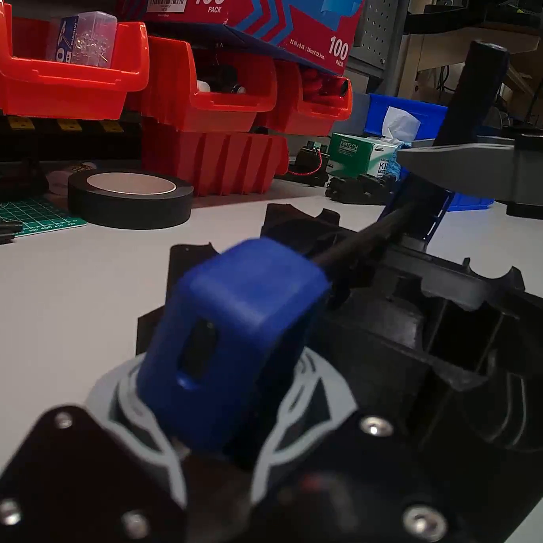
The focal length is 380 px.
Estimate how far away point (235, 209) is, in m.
0.401
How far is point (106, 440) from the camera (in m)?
0.071
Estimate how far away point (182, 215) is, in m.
0.334
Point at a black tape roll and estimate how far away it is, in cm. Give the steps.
Location: (107, 197)
Edge pixels: (67, 194), (191, 203)
Size in the image = √((191 - 67)² + (203 - 194)²) = 124 px
Real size ≈ 10.3 cm
Distance = focal length × real size / size in the image = 380 × 10.3 / 124 = 31.6 cm
